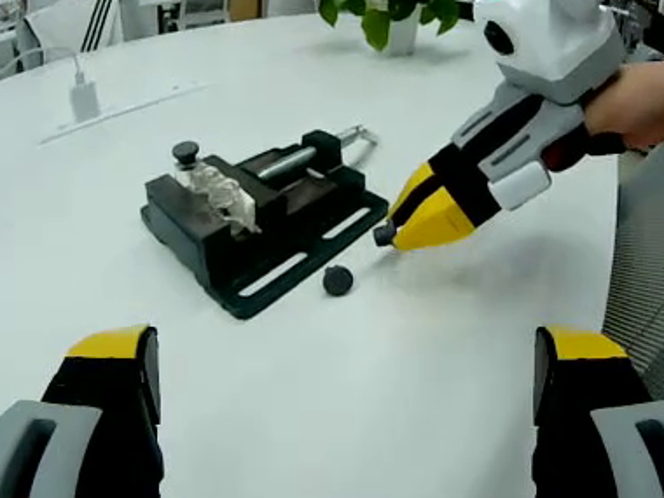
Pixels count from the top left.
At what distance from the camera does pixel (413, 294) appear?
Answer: 0.226 m from the camera.
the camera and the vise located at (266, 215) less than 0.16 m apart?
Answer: no
